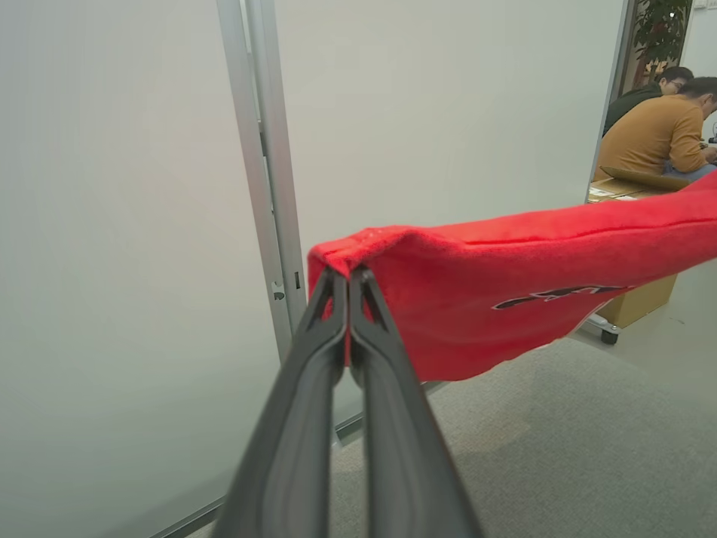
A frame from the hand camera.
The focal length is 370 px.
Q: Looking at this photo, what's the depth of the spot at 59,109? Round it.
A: Approximately 12 inches.
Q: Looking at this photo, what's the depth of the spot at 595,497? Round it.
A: Approximately 19 inches.
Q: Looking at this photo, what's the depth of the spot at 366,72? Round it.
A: Approximately 18 inches.
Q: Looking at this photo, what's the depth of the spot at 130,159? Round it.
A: Approximately 14 inches.
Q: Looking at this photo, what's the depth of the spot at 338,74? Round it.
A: Approximately 17 inches.
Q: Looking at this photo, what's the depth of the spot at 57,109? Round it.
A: Approximately 12 inches.
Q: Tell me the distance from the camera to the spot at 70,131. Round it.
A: Approximately 12 inches.
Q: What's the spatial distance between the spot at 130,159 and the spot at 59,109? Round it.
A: Approximately 3 inches.
